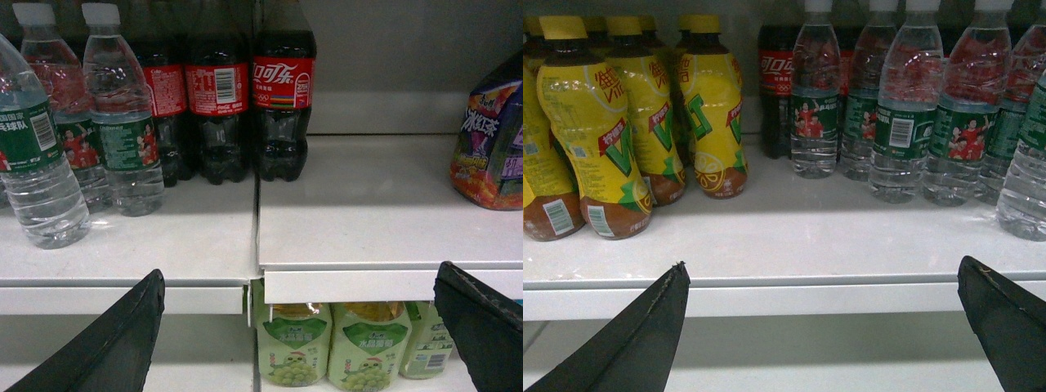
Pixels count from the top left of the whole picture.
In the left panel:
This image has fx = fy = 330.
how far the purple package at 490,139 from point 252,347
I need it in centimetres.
Straight line: 44.8cm.

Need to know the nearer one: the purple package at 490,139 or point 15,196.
Looks like point 15,196.

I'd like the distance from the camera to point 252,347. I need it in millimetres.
534mm from the camera.

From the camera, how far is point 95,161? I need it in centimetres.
The camera is 37.4cm from point 95,161.

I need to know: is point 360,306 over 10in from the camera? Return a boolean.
True

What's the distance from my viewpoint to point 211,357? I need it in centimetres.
It's roughly 51.7cm from the lens.

